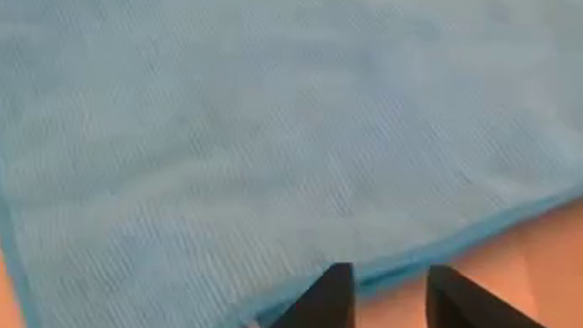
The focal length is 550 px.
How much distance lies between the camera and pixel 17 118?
8.77 inches

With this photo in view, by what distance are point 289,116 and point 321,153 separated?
0.021 meters

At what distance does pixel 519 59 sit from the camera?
0.683 ft

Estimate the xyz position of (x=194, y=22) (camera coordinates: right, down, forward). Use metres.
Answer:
(-0.040, -0.059, 0.240)

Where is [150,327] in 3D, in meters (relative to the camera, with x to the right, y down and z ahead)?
(-0.043, 0.050, 0.169)

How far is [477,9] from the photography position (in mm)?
226

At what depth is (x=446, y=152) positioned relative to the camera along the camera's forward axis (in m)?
0.189

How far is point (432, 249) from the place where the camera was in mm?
168

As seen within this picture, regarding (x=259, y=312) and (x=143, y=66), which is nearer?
(x=259, y=312)

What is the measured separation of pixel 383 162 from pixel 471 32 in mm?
73

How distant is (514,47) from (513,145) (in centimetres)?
4.8

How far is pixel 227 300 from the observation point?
171mm

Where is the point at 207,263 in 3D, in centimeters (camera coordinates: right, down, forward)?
(-2.7, 3.2, 17.9)

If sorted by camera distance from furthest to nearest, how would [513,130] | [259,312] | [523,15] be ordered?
[523,15], [513,130], [259,312]

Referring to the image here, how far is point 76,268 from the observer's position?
184mm

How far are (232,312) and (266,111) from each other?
0.255 feet

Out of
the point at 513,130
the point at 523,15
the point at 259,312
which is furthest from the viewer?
the point at 523,15

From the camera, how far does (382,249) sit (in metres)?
0.172

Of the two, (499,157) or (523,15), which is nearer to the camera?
(499,157)

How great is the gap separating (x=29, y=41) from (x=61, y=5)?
0.90 inches

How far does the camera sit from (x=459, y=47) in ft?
0.706

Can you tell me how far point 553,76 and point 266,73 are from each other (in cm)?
11.2

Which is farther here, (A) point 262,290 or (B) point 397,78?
(B) point 397,78
